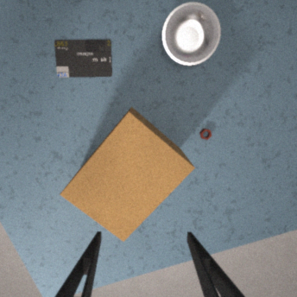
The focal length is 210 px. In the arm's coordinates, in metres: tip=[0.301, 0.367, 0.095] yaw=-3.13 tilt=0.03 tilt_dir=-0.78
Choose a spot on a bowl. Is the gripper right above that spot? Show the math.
Bowl: pixel (191, 33)
Where the gripper would land: (142, 182)
Error right in the picture ≈ 0.069 m
Error up in the picture ≈ 0.195 m
Picture right, in the arm's axes = (cos(yaw), sin(yaw)) = (cos(-3.13), sin(-3.13)) = (-1.000, -0.012)
Picture up, in the arm's axes = (-sin(yaw), cos(yaw)) = (0.012, -1.000)
Move = error right × picture right + error up × picture up = 0.069 × (-1.000, -0.012) + 0.195 × (0.012, -1.000) = (-0.067, -0.196) m
Goal = tip + move = (0.301, 0.367) + (-0.067, -0.196) = (0.234, 0.171) m
Length of the move = √((-0.067)² + (-0.196)²) = 0.207 m
Lined up (within 0.02 m)? 0.207 ≥ 0.02, so no
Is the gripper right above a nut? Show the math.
Nut: pixel (207, 136)
Where the gripper would land: (142, 182)
Error right in the picture ≈ 0.107 m
Error up in the picture ≈ 0.041 m
Picture right, in the arm's axes = (cos(yaw), sin(yaw)) = (cos(-3.13), sin(-3.13)) = (-1.000, -0.012)
Picture up, in the arm's axes = (-sin(yaw), cos(yaw)) = (0.012, -1.000)
Move = error right × picture right + error up × picture up = 0.107 × (-1.000, -0.012) + 0.041 × (0.012, -1.000) = (-0.107, -0.042) m
Goal = tip + move = (0.301, 0.367) + (-0.107, -0.042) = (0.194, 0.325) m
Length of the move = √((-0.107)² + (-0.042)²) = 0.115 m
Lined up (within 0.02 m)? 0.115 ≥ 0.02, so no
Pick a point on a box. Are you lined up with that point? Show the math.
Box: pixel (128, 175)
Where the gripper would land: (142, 182)
Error right in the picture ≈ -0.018 m
Error up in the picture ≈ 0.008 m
Picture right, in the arm's axes = (cos(yaw), sin(yaw)) = (cos(-3.13), sin(-3.13)) = (-1.000, -0.012)
Picture up, in the arm's axes = (-sin(yaw), cos(yaw)) = (0.012, -1.000)
Move = error right × picture right + error up × picture up = -0.018 × (-1.000, -0.012) + 0.008 × (0.012, -1.000) = (0.018, -0.008) m
Goal = tip + move = (0.301, 0.367) + (0.018, -0.008) = (0.319, 0.359) m
Length of the move = √(0.018² + (-0.008)²) = 0.01970 m
Lined up (within 0.02 m)? 0.01970 < 0.02, so yes
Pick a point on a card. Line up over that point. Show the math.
Card: pixel (83, 58)
Where the gripper would land: (142, 182)
Error right in the picture ≈ -0.092 m
Error up in the picture ≈ 0.159 m
Picture right, in the arm's axes = (cos(yaw), sin(yaw)) = (cos(-3.13), sin(-3.13)) = (-1.000, -0.012)
Picture up, in the arm's axes = (-sin(yaw), cos(yaw)) = (0.012, -1.000)
Move = error right × picture right + error up × picture up = -0.092 × (-1.000, -0.012) + 0.159 × (0.012, -1.000) = (0.094, -0.158) m
Goal = tip + move = (0.301, 0.367) + (0.094, -0.158) = (0.395, 0.209) m
Length of the move = √(0.094² + (-0.158)²) = 0.184 m
Lined up before moving (within 0.02 m)? 0.184 ≥ 0.02, so no
